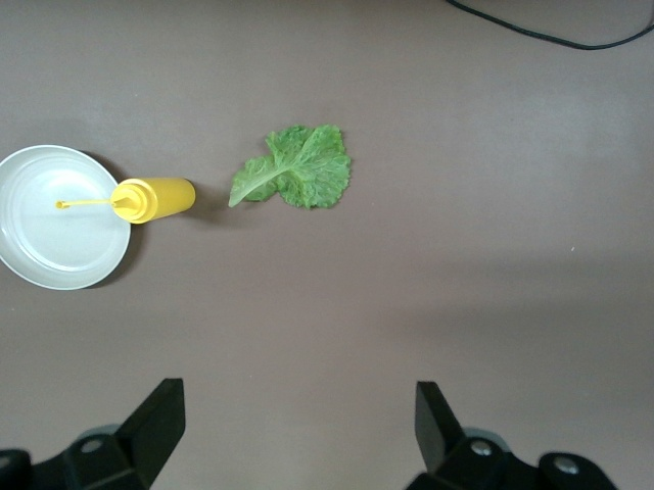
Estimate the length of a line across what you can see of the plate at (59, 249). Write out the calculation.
True size ≈ 19.4 cm
Opposite edges: (65, 148), (65, 289)
Size in the image = 289 - 148 = 141 px
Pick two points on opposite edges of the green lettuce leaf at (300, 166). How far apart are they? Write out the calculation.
True size ≈ 14.1 cm
Opposite edges: (244, 166), (349, 166)
Size in the image = 349 - 244 = 105 px
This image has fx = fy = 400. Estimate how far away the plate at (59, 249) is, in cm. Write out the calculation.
Distance = focal length × true size / size in the image = 400 × 19.4 / 141 = 55.0 cm
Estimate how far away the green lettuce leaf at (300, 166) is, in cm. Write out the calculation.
Distance = focal length × true size / size in the image = 400 × 14.1 / 105 = 53.7 cm
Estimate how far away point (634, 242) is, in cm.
56.6
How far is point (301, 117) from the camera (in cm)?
53.7
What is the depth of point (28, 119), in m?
0.54
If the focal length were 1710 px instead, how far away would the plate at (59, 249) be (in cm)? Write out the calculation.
Distance = focal length × true size / size in the image = 1710 × 19.4 / 141 = 235.3 cm
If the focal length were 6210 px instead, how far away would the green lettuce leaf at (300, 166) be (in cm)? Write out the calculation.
Distance = focal length × true size / size in the image = 6210 × 14.1 / 105 = 833.9 cm
